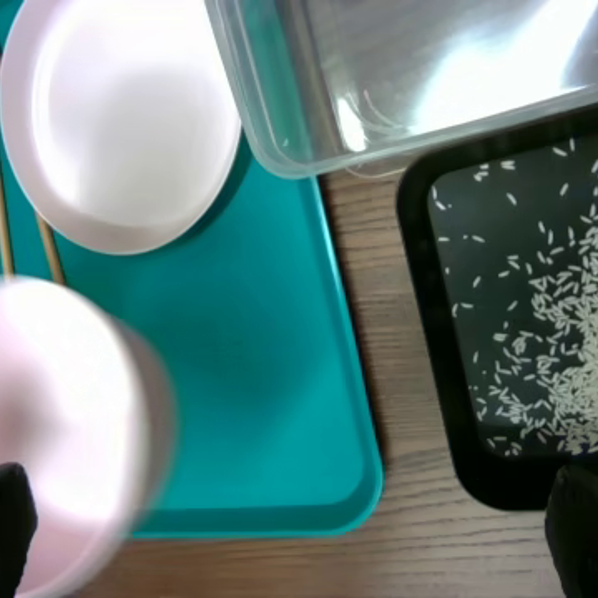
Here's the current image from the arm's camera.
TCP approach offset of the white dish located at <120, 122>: 29.8 centimetres
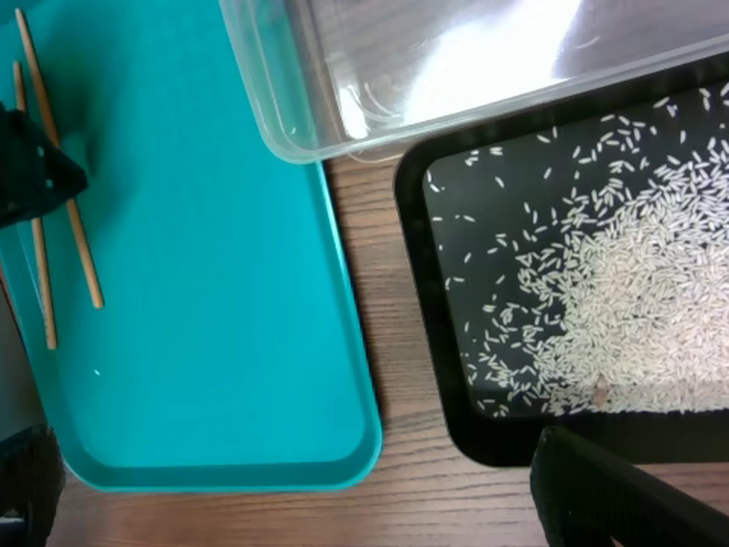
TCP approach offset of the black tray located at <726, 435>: 12.6 centimetres
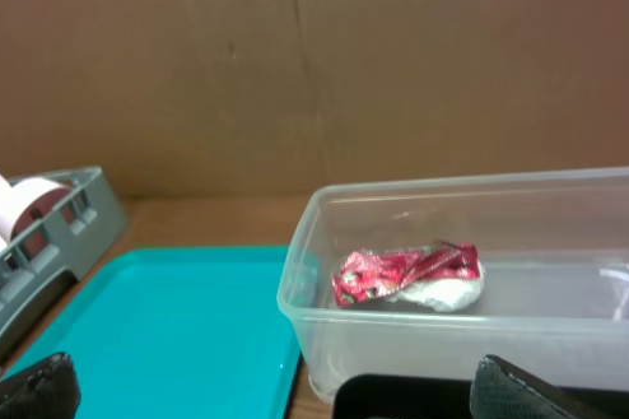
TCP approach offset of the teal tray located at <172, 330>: 28.9 centimetres
